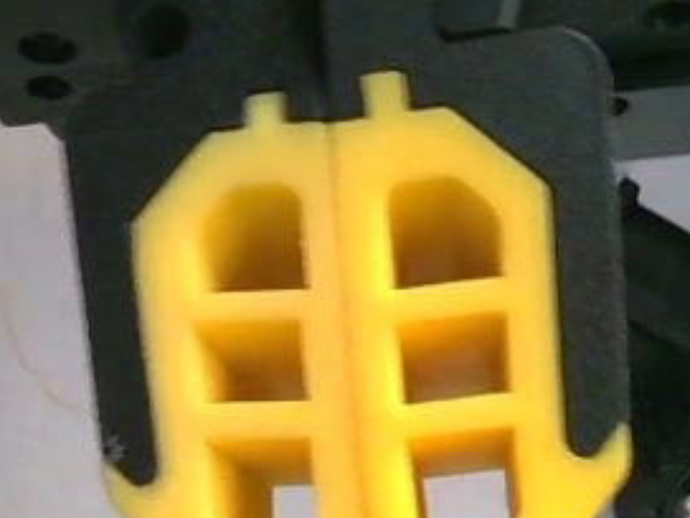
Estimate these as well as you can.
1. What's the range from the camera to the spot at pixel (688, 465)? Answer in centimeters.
51.7
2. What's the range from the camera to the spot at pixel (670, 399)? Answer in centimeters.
52.3
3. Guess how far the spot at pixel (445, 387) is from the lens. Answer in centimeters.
10.3
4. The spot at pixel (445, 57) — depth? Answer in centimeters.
9.2
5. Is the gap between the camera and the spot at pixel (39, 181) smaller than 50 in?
yes
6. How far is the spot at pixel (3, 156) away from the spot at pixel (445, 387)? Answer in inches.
27.7
